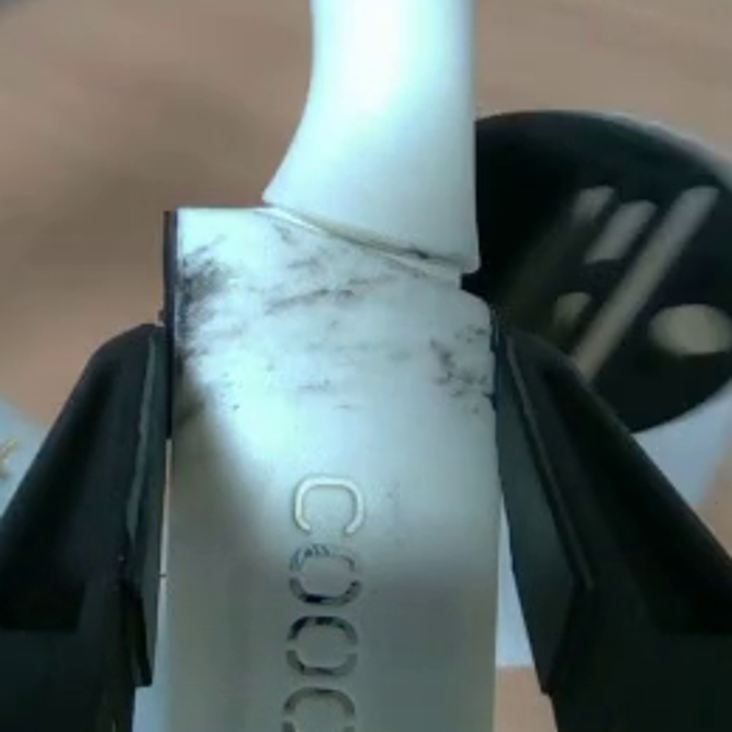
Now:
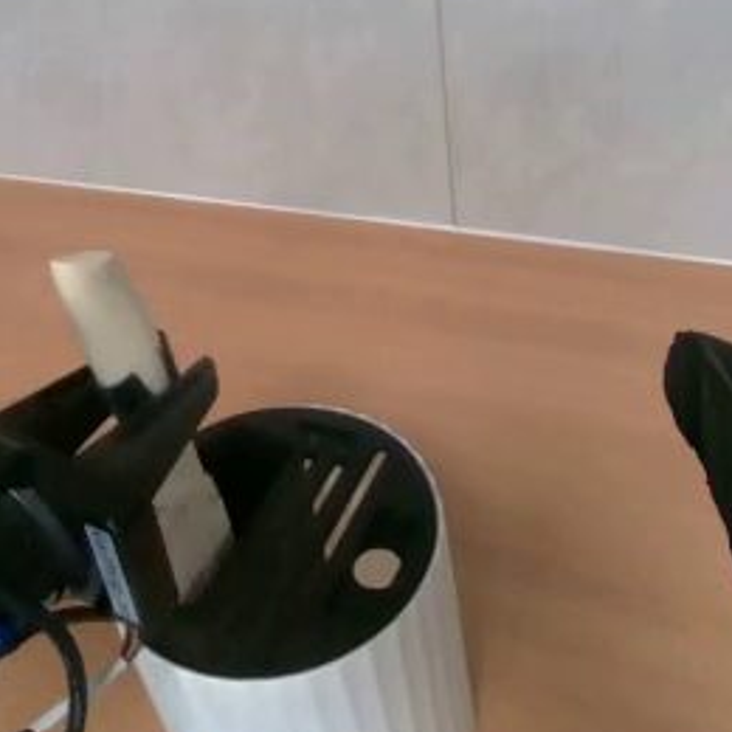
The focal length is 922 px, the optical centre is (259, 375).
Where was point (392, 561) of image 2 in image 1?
[723, 323]
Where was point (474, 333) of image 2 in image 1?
[725, 81]
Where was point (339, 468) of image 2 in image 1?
[647, 203]
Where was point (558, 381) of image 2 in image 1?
out of view
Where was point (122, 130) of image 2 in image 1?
out of view
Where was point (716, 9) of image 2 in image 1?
out of view
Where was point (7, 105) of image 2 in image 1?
out of view
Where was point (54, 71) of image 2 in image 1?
out of view
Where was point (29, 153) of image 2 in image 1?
out of view
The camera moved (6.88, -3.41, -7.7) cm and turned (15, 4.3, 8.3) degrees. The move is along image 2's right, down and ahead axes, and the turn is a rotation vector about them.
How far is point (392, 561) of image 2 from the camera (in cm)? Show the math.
In image 1: (723, 323)
Lens distortion: small
Corrected for the turn = (723, 323) rotated by (-15, -4.3, -8.3) degrees = (649, 503)
Parallax in x = 649 - 392 = 257 px
Pixels from centre = 649 - 259 = 390 px
Depth = (focal length × move right - pixels from centre × move ahead) / parallax = (922 × 6.88 - 390 × (-7.7)) / 257 = (6343.36 - (-3003)) / 257 = 9346.36 / 257 = 36.4 cm
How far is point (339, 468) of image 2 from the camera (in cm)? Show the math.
In image 1: (647, 203)
Lens distortion: small
Corrected for the turn = (647, 203) rotated by (-15, -4.3, -8.3) degrees = (551, 400)
Parallax in x = 551 - 339 = 212 px
Pixels from centre = 551 - 259 = 292 px
Depth = (focal length × move right - pixels from centre × move ahead) / parallax = (922 × 6.88 - 292 × (-7.7)) / 212 = (6343.36 - (-2248.4)) / 212 = 8591.76 / 212 = 40.5 cm
